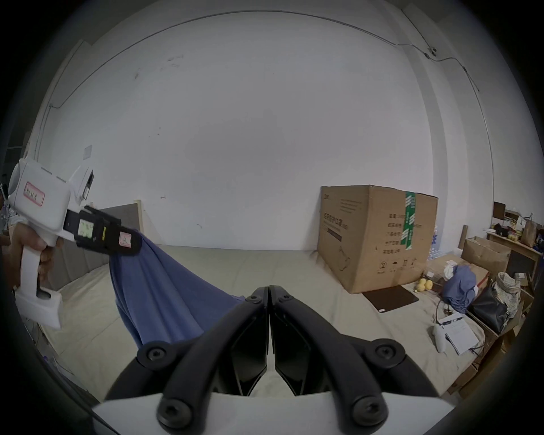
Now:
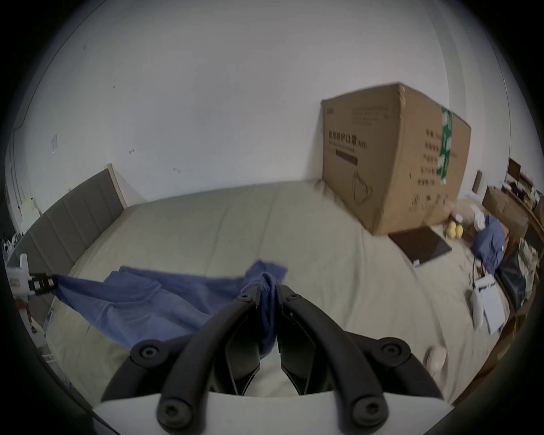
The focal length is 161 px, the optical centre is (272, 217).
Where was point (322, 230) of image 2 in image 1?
[311, 288]
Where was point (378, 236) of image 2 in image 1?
[353, 294]
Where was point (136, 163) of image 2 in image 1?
[164, 209]
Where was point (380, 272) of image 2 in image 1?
[350, 316]
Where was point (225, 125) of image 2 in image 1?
[245, 199]
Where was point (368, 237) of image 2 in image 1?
[346, 294]
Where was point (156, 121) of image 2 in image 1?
[189, 180]
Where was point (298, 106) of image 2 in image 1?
[303, 191]
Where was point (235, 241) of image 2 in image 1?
[247, 290]
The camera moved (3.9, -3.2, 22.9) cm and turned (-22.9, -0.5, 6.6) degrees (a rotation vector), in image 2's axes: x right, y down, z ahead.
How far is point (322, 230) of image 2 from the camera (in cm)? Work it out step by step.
Same point in image 1: (311, 288)
Lens distortion: too large to triangulate
Depth ≈ 53.5 cm
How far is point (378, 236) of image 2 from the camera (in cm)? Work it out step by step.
Same point in image 1: (353, 294)
Lens distortion: too large to triangulate
Depth ≈ 47.9 cm
